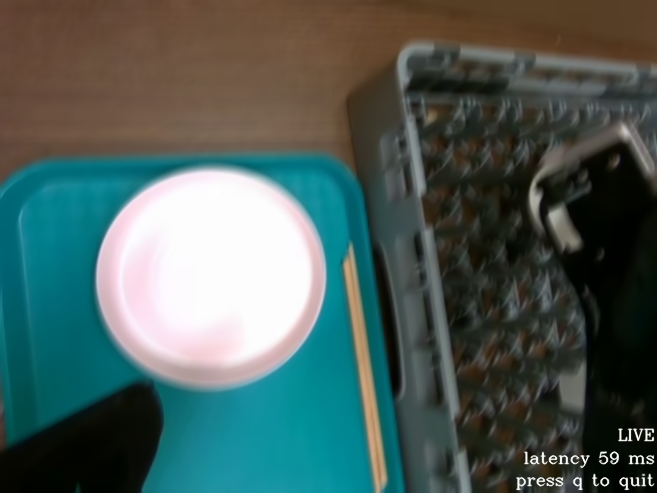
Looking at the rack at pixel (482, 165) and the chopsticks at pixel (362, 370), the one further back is the rack.
